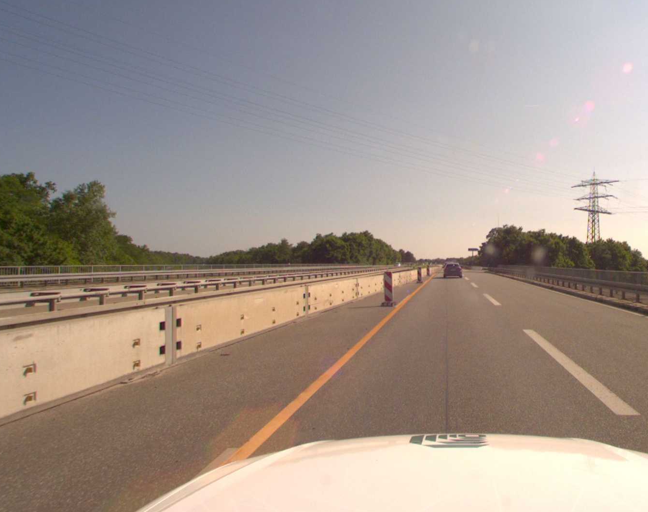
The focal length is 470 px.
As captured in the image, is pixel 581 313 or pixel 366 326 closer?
pixel 366 326

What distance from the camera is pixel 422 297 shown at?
781 inches

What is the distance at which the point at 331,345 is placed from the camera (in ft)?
28.7

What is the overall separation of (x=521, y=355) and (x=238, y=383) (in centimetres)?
415

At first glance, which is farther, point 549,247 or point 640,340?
point 549,247

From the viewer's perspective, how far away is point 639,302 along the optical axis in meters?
14.6

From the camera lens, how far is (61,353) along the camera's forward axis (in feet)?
19.5

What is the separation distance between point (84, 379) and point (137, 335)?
0.92m

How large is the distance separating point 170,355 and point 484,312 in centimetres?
868

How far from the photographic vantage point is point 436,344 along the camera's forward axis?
27.3 ft

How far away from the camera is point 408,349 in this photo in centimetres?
793

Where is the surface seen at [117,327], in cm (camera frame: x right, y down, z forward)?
(-243, 89, 669)

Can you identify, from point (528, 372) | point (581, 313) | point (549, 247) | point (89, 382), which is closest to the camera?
point (528, 372)

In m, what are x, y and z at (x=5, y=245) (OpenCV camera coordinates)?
(-24.72, -0.85, 46.01)

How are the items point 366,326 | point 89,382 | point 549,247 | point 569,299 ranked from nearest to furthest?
point 89,382 < point 366,326 < point 569,299 < point 549,247

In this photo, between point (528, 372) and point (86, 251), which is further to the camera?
point (86, 251)

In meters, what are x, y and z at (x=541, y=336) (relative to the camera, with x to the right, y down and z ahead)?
(4.35, 1.61, 8.64)

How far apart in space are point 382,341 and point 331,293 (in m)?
6.63

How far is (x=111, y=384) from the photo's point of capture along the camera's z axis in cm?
661

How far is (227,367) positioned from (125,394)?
1.39 m

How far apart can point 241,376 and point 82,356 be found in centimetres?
173

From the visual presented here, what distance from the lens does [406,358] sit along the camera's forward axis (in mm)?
7164

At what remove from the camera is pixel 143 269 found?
125 feet
